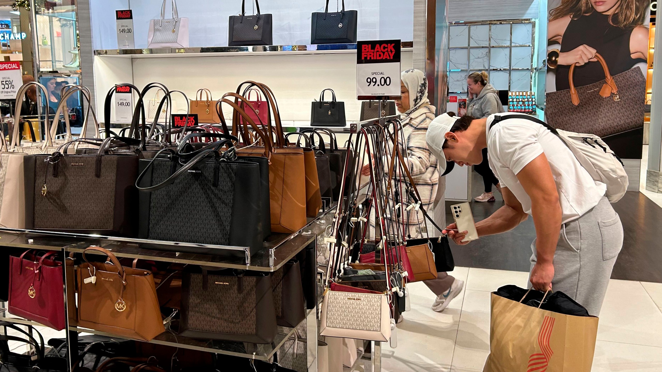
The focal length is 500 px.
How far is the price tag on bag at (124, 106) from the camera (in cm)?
399.0
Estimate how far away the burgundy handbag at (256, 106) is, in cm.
425.8
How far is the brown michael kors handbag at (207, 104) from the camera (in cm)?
455.1
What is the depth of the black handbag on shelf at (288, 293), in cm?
163.5
